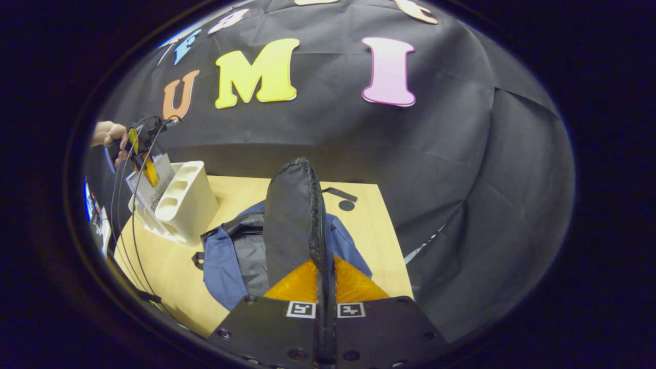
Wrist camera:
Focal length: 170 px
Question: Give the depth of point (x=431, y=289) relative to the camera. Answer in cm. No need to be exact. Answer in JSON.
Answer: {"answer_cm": 69}

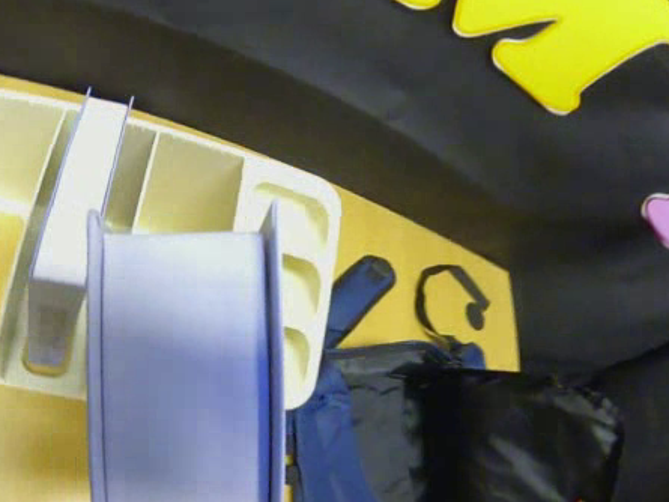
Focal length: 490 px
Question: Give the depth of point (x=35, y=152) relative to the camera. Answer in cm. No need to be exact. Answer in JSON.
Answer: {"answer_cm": 35}

